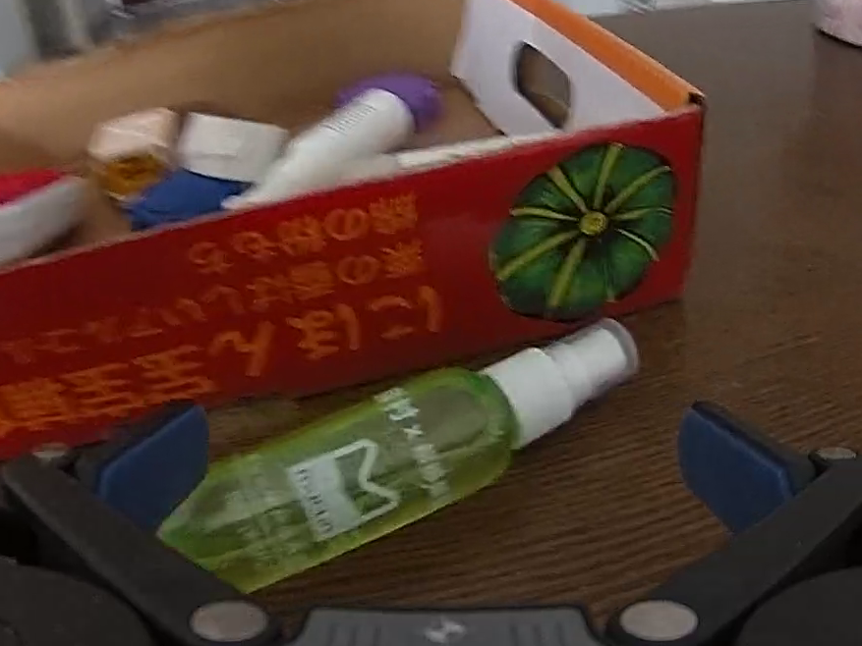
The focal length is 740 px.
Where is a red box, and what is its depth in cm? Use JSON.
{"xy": [248, 341], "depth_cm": 19.5}
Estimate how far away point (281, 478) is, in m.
0.15
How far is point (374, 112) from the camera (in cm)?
33.0
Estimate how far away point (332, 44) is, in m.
0.39
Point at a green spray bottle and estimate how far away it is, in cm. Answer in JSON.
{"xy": [375, 468], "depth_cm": 15.6}
